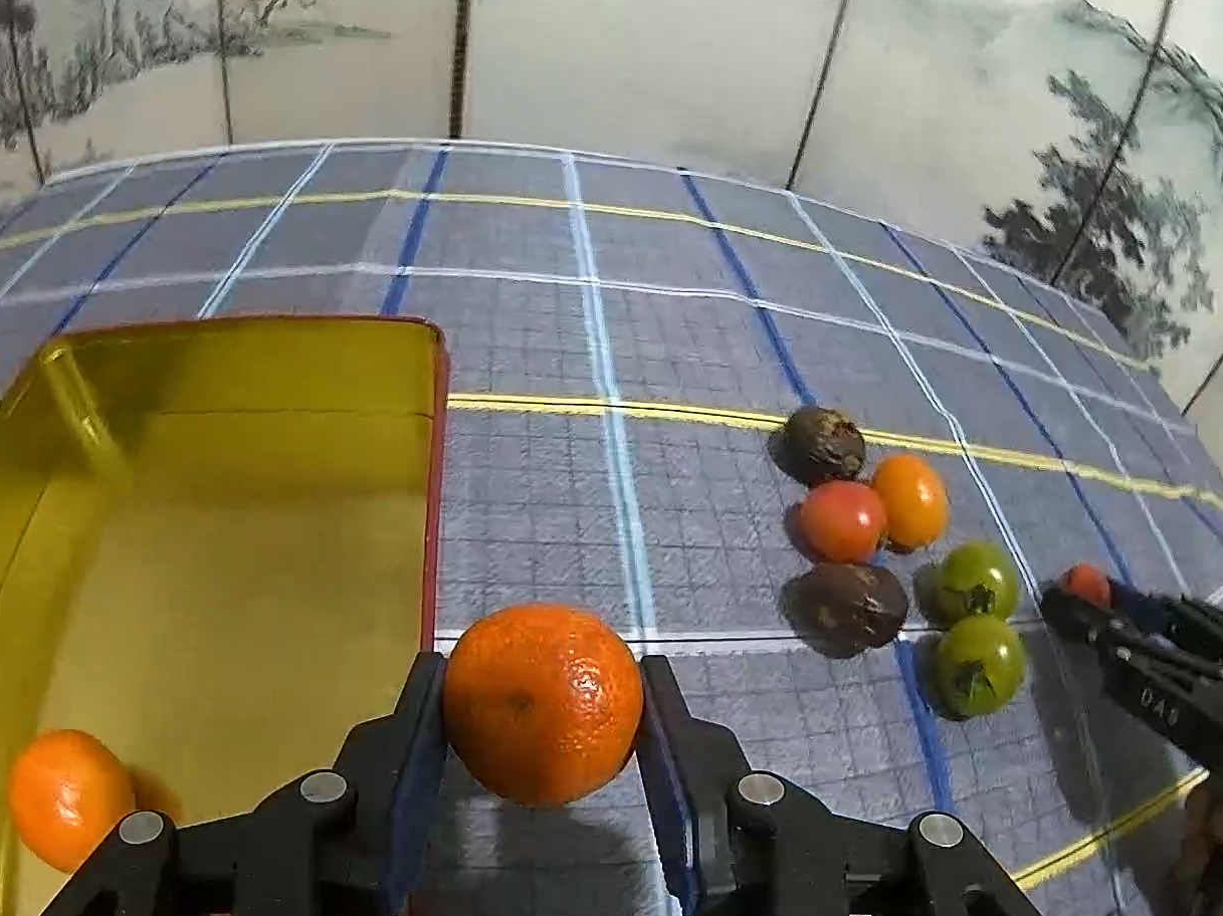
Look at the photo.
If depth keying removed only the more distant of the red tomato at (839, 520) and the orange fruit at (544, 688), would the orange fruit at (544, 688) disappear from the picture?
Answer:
no
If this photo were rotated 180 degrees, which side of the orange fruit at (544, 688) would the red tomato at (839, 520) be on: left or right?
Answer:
left
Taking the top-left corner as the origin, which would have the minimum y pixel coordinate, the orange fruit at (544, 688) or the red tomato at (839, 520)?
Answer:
the red tomato
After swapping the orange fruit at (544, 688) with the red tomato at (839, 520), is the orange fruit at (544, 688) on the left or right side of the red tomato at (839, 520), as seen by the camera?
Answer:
right
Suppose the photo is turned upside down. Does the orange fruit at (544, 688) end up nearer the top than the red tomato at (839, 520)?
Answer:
yes
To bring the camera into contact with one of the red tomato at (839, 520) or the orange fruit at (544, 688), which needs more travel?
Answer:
the red tomato
